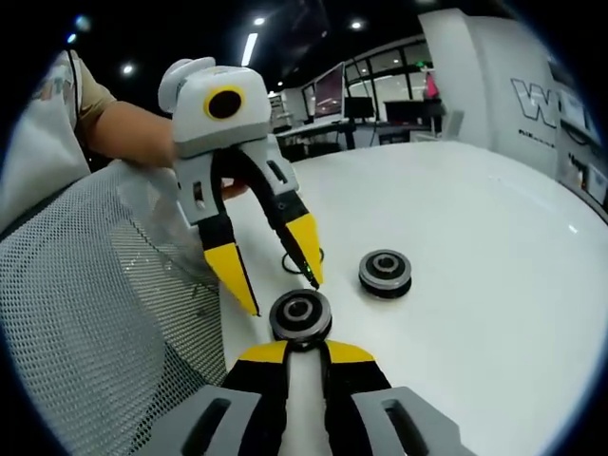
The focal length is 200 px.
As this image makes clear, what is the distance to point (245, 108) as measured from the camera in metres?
0.111

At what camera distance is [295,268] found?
0.192 meters

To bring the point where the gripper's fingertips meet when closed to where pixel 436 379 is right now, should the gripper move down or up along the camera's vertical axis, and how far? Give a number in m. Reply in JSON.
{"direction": "down", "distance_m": 0.022}

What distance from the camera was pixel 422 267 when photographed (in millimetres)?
159

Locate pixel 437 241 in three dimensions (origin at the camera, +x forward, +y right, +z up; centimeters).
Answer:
(18.2, 13.9, -0.1)

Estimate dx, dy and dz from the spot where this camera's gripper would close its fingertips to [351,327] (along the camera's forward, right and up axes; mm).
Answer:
(3, 27, 1)

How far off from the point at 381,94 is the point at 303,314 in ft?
13.492

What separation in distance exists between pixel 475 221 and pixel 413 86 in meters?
3.475

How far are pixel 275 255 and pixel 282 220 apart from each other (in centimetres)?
9.0

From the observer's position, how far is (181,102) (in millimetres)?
87

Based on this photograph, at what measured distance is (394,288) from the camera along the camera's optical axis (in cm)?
13.4

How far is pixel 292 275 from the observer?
185 mm

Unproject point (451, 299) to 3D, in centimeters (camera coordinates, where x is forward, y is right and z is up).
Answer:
(12.4, 11.5, -4.7)

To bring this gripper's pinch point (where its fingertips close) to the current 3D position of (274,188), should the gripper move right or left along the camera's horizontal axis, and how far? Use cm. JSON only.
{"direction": "left", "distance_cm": 2.7}

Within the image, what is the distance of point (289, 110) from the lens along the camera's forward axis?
3.726 meters

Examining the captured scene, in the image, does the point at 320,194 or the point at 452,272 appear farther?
the point at 320,194

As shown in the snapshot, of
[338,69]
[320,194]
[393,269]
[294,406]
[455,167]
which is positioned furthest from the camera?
[338,69]

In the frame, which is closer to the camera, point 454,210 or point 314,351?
point 314,351

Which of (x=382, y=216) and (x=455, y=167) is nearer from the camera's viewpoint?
(x=382, y=216)

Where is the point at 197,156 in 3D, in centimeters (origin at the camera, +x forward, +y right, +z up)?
(12.3, -8.1, 6.2)

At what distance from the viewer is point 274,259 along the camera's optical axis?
20.9cm

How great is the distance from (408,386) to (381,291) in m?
0.072

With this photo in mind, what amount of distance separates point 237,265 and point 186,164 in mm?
84

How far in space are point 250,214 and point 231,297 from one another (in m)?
0.178

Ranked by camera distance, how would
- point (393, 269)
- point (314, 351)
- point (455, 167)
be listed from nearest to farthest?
point (314, 351), point (393, 269), point (455, 167)

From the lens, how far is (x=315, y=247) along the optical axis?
13.3 cm

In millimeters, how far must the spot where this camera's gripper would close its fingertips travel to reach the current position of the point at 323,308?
19
